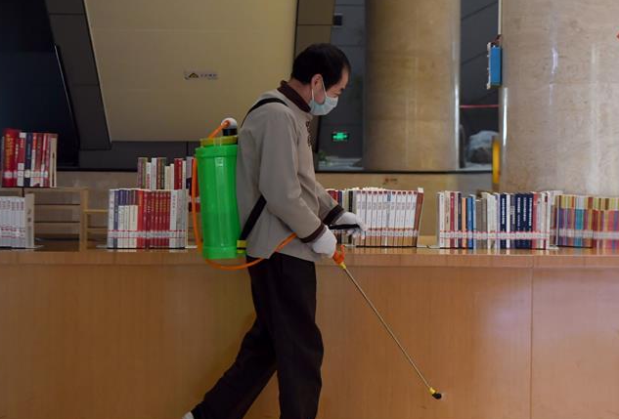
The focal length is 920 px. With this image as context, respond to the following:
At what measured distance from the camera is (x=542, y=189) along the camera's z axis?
16.3 feet

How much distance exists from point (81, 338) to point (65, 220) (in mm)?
4380

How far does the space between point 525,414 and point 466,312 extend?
0.53 m

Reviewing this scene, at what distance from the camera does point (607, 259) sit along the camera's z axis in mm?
4226

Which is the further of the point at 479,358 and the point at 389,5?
the point at 389,5

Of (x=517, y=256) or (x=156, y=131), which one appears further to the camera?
(x=156, y=131)

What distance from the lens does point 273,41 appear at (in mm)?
8743

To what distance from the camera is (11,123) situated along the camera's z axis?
1005 cm

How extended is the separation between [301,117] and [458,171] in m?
7.78

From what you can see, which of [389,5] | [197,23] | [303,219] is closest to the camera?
[303,219]

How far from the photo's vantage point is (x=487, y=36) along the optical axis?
17.9m

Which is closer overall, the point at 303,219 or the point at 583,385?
the point at 303,219

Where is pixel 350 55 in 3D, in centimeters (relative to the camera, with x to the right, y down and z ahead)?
(75, -283, 1702)

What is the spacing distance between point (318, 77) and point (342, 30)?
45.2ft

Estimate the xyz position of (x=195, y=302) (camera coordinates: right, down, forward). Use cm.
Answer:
(-51, 42, 412)

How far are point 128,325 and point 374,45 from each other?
8130 mm

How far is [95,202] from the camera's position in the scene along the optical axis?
9.26 m

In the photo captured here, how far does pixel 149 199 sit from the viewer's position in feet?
14.6

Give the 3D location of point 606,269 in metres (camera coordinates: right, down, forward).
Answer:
(1.35, 0.27, 4.25)

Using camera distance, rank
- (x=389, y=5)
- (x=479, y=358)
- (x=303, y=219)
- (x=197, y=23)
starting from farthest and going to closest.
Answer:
1. (x=389, y=5)
2. (x=197, y=23)
3. (x=479, y=358)
4. (x=303, y=219)

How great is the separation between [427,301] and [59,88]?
636cm

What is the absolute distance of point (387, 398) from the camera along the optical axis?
414 cm

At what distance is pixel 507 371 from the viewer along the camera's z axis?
4175 mm
